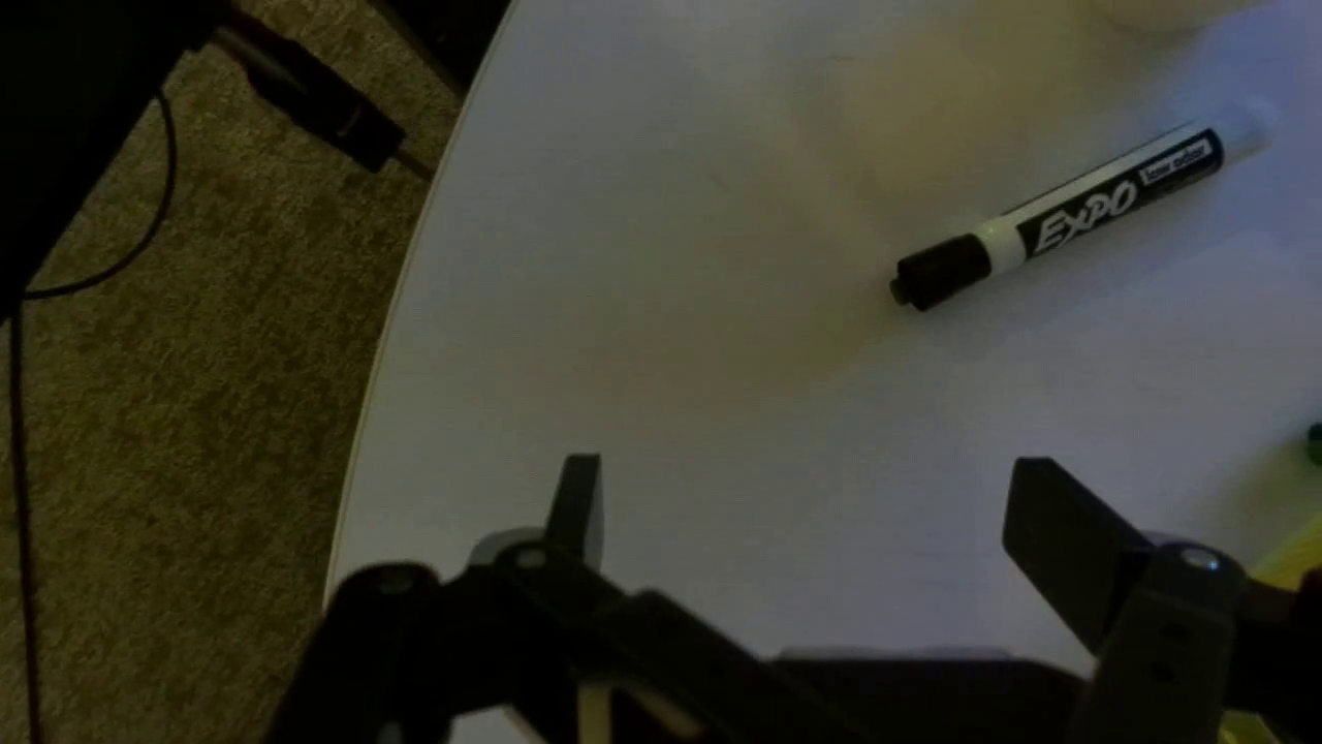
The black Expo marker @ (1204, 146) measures 1.6 cm across.
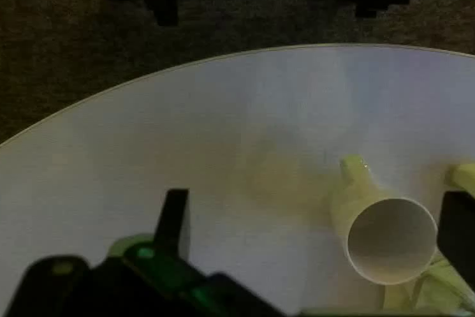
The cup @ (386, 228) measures 8.0 cm across.
